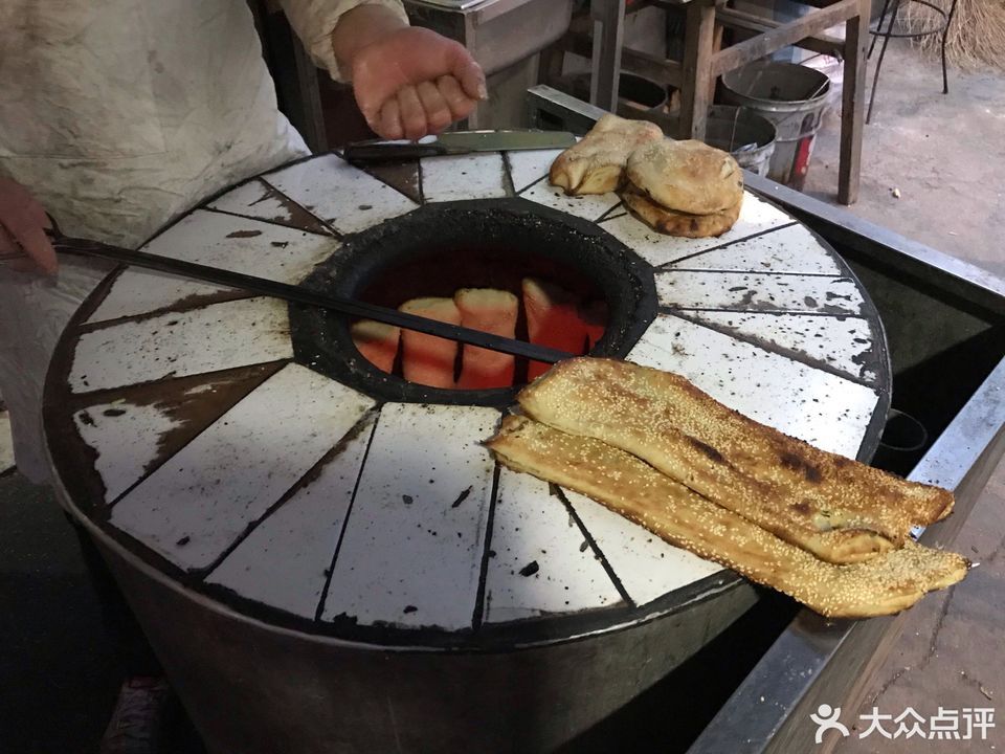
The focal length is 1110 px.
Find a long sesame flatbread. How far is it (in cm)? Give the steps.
Position in the image: (721, 525)
Opposite edges: (491, 441), (952, 583)
Size in the image = √((952 − 491)² + (583 − 441)²) = 482 px
Actual size ≈ 39.0 cm
Distance = focal length × actual size ÷ size in the image = 1110 × 39.0 ÷ 482 = 89.8 cm
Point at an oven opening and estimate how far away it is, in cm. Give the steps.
Position in the image: (472, 293)
Opposite edges: (290, 325), (651, 274)
Size in the image = √((651 − 290)² + (325 − 274)²) = 365 px
Actual size ≈ 40.3 cm
Distance = focal length × actual size ÷ size in the image = 1110 × 40.3 ÷ 365 = 122.6 cm
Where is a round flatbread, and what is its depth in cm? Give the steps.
Position in the image: (680, 218)
Opposite edges: (625, 205), (732, 225)
Size in the image = √((732 − 625)² + (225 − 205)²) = 109 px
Actual size ≈ 11.4 cm
Distance = focal length × actual size ÷ size in the image = 1110 × 11.4 ÷ 109 = 116.1 cm
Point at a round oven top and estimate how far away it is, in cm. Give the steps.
Position in the image: (397, 458)
Opposite edges: (51, 445), (887, 357)
Size in the image = √((887 − 51)² + (445 − 357)²) = 841 px
Actual size ≈ 75.1 cm
Distance = focal length × actual size ÷ size in the image = 1110 × 75.1 ÷ 841 = 99.1 cm
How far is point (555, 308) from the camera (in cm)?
129.9
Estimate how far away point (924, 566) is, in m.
0.892
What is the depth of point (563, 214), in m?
1.207
